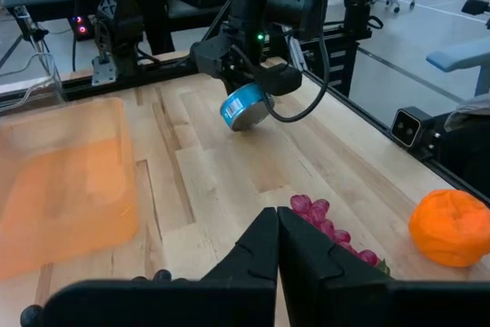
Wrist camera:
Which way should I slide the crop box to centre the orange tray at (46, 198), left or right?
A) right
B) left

B

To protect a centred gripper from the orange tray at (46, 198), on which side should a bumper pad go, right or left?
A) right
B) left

B

